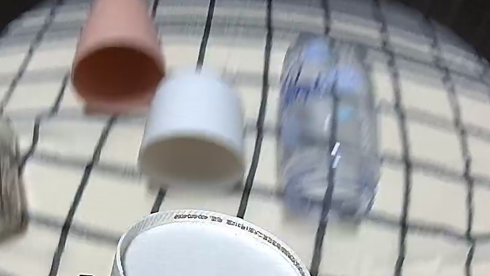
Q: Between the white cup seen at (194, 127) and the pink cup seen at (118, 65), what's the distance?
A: 5.0 in
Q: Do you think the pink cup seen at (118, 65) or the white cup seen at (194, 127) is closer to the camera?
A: the white cup
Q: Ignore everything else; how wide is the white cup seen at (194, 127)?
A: 2.4 in
